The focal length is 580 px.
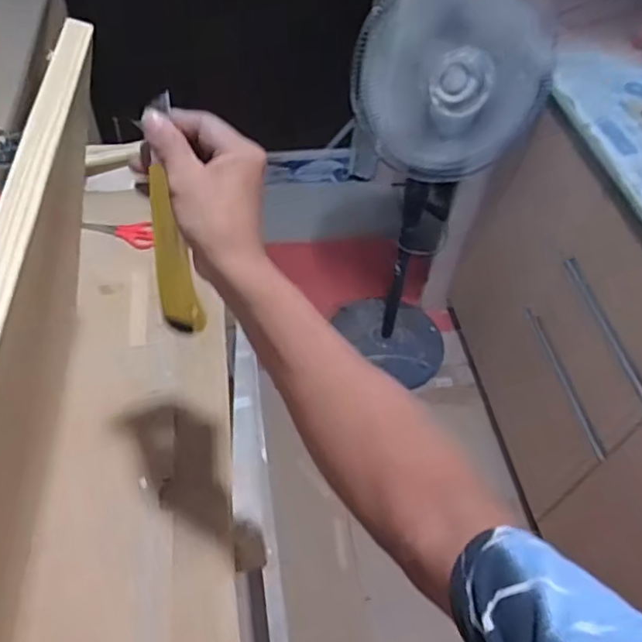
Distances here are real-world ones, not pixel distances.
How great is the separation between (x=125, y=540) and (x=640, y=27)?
1543mm

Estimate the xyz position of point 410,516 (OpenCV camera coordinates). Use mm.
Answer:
(56, 122, 354)

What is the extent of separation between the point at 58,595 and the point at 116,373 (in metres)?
0.253

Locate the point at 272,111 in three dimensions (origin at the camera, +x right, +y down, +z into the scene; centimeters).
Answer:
(-16.2, -69.4, 198.0)

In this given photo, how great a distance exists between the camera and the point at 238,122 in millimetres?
1973

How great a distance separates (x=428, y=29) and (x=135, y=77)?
3.238ft

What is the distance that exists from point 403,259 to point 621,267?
0.642m

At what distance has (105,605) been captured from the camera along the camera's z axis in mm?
546

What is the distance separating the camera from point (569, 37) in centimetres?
166.5

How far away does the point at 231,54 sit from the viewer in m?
1.853

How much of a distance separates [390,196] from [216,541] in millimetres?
1395

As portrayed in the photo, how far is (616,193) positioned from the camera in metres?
1.100

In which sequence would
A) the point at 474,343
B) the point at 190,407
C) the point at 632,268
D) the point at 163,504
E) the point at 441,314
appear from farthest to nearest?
the point at 441,314 → the point at 474,343 → the point at 632,268 → the point at 190,407 → the point at 163,504

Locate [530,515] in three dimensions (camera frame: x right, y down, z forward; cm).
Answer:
(56.0, 52.3, 152.7)

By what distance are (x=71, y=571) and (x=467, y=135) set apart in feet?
3.970

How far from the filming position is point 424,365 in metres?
1.933

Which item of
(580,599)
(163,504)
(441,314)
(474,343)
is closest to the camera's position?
(580,599)

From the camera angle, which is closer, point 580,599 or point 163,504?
point 580,599

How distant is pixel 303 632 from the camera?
4.167 ft

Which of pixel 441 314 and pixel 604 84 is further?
pixel 441 314

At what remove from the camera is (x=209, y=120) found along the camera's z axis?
0.411 meters

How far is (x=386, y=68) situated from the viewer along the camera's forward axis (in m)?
1.394

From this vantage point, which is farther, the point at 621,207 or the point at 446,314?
the point at 446,314
